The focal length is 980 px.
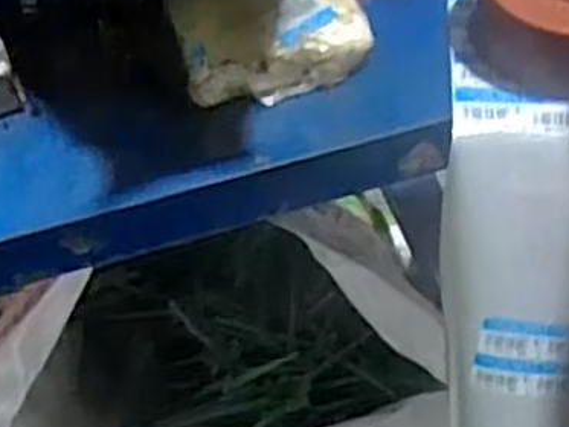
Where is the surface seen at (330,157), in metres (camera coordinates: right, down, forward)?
(0.024, -0.029, 0.527)

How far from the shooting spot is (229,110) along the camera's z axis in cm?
53.0

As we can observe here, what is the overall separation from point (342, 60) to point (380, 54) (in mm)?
30

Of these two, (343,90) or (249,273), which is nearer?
(343,90)

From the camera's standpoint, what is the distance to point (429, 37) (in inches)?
21.31

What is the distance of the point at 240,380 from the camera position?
38.04 inches

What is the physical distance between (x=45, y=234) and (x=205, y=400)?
0.518 metres

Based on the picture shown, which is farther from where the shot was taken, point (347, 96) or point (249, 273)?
point (249, 273)

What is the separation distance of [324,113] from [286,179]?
4.0 cm

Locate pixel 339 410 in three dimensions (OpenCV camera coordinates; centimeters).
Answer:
(5.2, 18.8, 92.3)

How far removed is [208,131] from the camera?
1.704 feet

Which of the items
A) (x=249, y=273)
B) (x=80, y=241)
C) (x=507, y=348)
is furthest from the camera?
(x=249, y=273)

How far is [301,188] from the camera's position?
52.8 centimetres

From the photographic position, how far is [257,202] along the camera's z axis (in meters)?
0.526

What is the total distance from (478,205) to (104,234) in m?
0.198

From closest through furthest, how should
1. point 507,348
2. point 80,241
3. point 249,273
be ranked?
point 80,241
point 507,348
point 249,273

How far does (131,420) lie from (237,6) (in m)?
0.671

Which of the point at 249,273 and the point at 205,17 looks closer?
the point at 205,17

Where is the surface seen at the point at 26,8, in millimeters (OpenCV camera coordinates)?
(-145, -115, 557)

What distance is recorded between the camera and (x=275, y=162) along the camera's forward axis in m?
0.497

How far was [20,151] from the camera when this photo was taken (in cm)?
51.4

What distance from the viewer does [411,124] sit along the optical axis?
0.516 meters

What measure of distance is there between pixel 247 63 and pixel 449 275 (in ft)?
0.553
